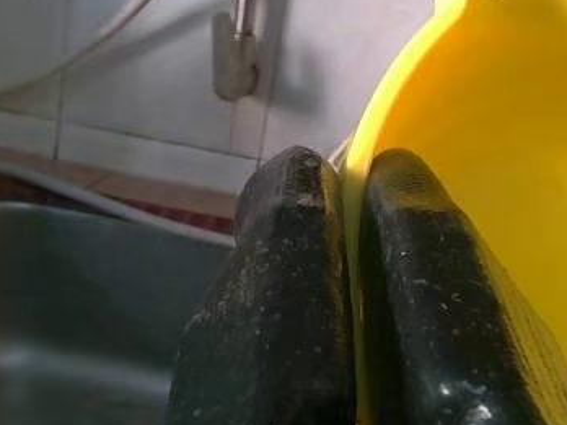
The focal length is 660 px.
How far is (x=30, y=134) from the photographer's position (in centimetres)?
59.3

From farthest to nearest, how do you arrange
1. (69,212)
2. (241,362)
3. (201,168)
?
(201,168)
(69,212)
(241,362)

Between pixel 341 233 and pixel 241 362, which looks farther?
pixel 341 233

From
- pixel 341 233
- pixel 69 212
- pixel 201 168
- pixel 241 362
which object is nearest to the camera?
pixel 241 362

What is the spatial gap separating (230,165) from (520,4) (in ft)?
1.489

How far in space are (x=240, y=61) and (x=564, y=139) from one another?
36.2cm

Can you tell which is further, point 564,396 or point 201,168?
point 201,168

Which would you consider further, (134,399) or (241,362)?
(134,399)

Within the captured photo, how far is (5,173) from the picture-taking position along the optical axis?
1.731ft

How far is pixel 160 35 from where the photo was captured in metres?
0.553

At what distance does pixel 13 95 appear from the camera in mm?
582

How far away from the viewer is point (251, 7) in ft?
1.680

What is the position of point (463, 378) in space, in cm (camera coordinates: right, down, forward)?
(1.5, 1.4, 5.8)

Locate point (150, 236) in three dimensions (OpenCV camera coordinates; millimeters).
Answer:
(-103, 18, 515)

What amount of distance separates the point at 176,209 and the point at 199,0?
0.579 ft

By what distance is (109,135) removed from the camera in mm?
586

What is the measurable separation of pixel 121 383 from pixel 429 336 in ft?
1.694

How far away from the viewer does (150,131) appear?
1.906 ft

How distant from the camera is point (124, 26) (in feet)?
1.815

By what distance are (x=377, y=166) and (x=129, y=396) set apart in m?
0.491

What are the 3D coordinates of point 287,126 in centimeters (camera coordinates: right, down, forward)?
(0.4, -7.6, 56.6)

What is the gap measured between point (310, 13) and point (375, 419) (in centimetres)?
49.9

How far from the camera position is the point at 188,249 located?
0.514 meters
